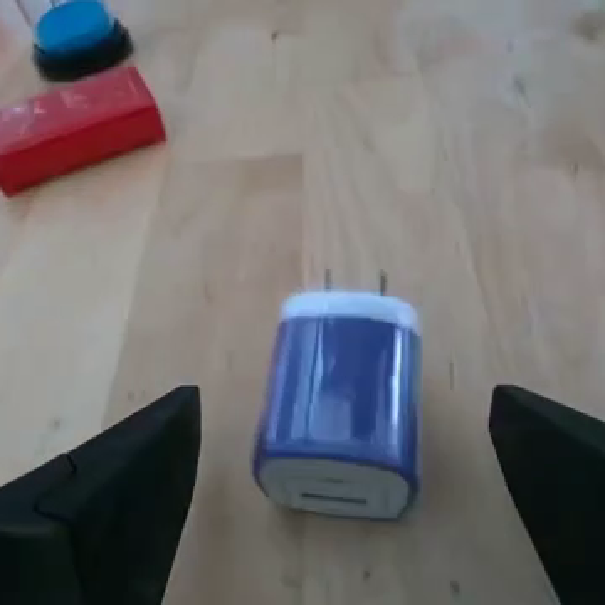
Query: Length of the purple charger block at pixel (338,404)? Answer in millimeters. Return JSON.
Result: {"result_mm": 43}
Query: closest to cam between the red block at pixel (71,128) and the purple charger block at pixel (338,404)? Return JSON.
Result: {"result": "purple charger block"}
Query: Let's figure out how wide the purple charger block at pixel (338,404) is. Answer in millimeters. Return JSON.
Result: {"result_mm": 26}
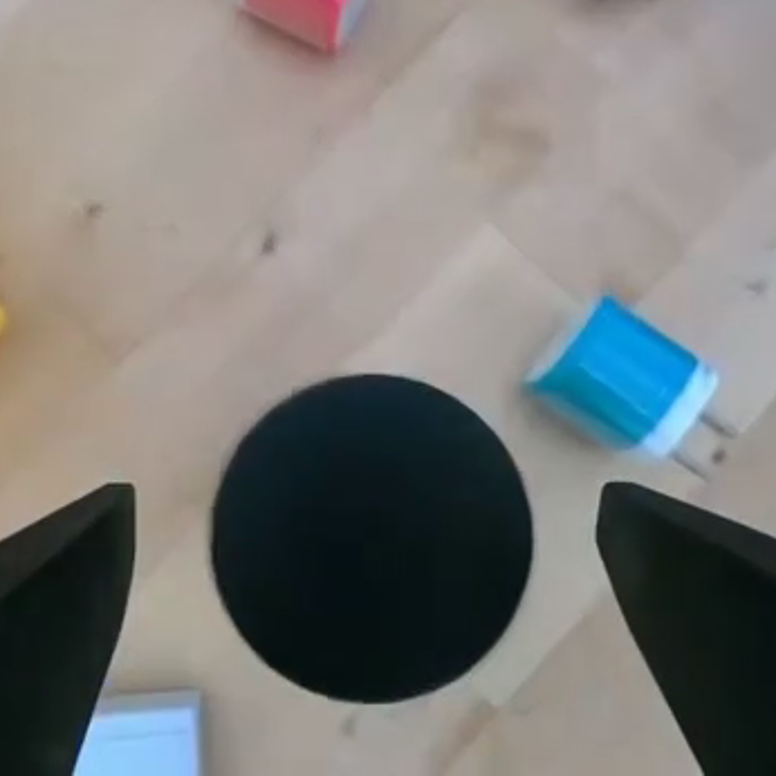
Query: Let's figure out how wide the blue plug at pixel (626,384) is. Answer in millimeters. Return JSON.
Result: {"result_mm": 36}
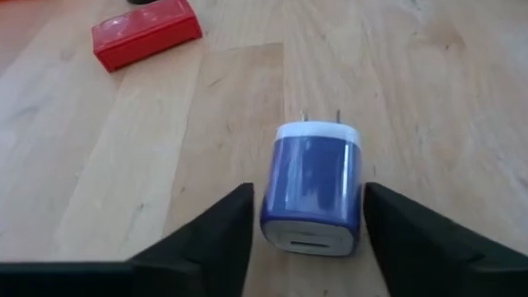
Query: Let's figure out how wide the blue-purple charger plug at pixel (312,188) is. Answer in millimeters. Return JSON.
Result: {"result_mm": 27}
